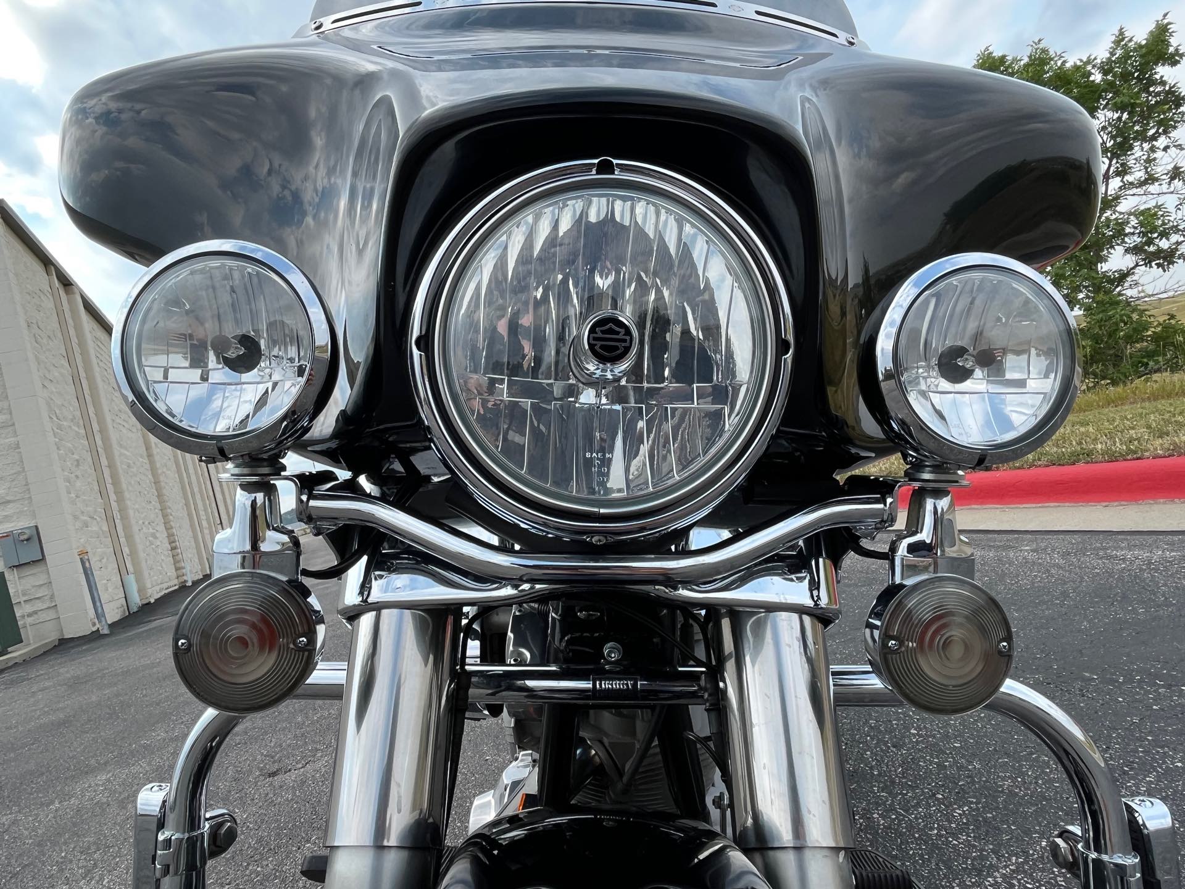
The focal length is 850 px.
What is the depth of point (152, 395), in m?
0.458
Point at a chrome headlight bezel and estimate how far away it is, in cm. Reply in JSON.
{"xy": [505, 483], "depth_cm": 47.5}
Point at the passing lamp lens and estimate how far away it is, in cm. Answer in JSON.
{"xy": [224, 351], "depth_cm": 46.6}
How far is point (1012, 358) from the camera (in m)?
0.483
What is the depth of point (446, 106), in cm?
46.6
